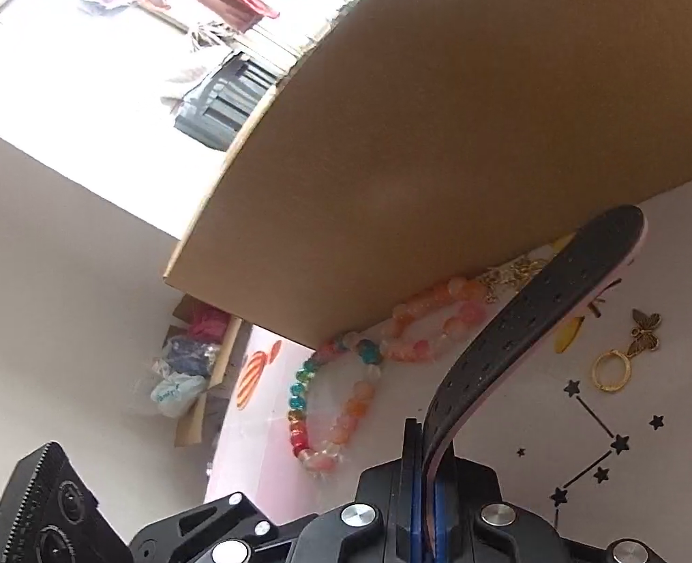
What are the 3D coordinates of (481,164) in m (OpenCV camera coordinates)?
(0.042, -0.038, 0.125)

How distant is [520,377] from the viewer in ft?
0.43

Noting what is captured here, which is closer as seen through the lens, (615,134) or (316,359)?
(615,134)

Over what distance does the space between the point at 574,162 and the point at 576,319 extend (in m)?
0.05

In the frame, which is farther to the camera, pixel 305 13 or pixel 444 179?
pixel 305 13

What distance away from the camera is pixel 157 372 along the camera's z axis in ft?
3.95

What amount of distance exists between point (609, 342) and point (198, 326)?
1.25 meters

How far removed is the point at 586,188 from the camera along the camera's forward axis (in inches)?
4.76

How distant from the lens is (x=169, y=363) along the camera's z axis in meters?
1.19

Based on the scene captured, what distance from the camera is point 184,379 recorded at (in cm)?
114.4

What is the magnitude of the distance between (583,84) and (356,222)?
0.10 metres

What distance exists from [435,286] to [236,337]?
107.1cm

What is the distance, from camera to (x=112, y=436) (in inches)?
48.17

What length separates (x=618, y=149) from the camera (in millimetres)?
104

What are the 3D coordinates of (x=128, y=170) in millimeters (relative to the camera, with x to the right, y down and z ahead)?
(-597, -310, 997)

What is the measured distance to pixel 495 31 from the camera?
0.283 ft

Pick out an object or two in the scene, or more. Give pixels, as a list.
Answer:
- gold ring (608, 371)
- watch strap (532, 317)

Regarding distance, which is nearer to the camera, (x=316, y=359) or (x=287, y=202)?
(x=287, y=202)
